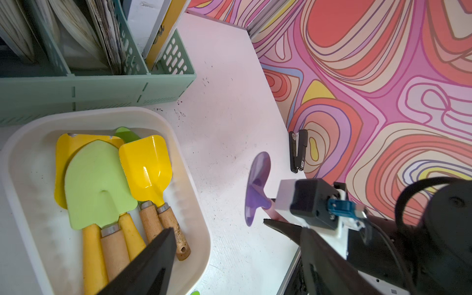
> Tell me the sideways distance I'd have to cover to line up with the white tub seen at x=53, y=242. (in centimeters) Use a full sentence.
The horizontal offset in the image from the tool tip to the white tub seen at x=53, y=242 is 21.2 cm to the left.
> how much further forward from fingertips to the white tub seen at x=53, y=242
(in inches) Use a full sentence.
Only counting the approach direction, the white tub seen at x=53, y=242 is forward of the fingertip plane by 2.4 in.
